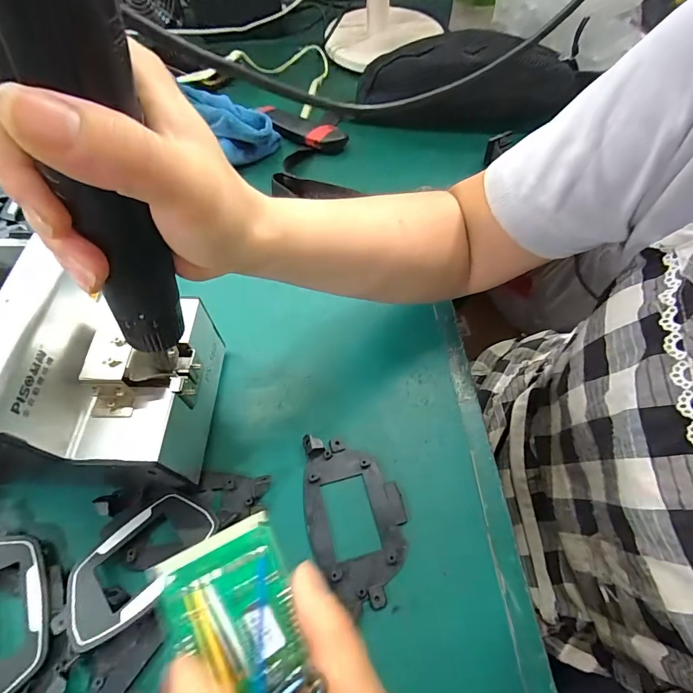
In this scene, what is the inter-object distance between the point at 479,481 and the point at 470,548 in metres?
0.05

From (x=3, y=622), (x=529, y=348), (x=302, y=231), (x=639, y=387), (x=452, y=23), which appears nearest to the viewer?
(x=302, y=231)

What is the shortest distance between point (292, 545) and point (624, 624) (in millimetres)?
242

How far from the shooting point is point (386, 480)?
12.01 inches

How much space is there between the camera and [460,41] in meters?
0.51

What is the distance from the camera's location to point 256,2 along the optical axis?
0.67 m

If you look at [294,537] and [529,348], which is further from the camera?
[529,348]

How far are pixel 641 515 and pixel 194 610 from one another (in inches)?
9.63

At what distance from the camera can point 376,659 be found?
0.25m

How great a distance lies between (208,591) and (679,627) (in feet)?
0.84

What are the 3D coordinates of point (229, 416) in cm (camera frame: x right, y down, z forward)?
(-9.9, 5.9, 33.4)

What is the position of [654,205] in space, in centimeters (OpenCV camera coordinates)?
(17.8, -8.1, 22.9)

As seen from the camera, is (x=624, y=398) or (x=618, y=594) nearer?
(x=624, y=398)

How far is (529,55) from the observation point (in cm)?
50.7

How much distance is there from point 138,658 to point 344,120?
1.980ft

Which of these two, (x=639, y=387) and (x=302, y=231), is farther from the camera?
(x=639, y=387)

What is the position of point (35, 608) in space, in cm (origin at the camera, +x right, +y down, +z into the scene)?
(-20.5, 17.3, 26.1)

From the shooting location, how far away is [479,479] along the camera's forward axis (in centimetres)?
30.9

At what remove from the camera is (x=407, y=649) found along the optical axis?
0.831 feet

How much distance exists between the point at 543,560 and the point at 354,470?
22.9 centimetres

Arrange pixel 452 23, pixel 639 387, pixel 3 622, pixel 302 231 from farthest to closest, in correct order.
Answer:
pixel 452 23, pixel 3 622, pixel 639 387, pixel 302 231

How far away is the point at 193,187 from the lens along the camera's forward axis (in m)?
0.13

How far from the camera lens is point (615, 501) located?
257mm
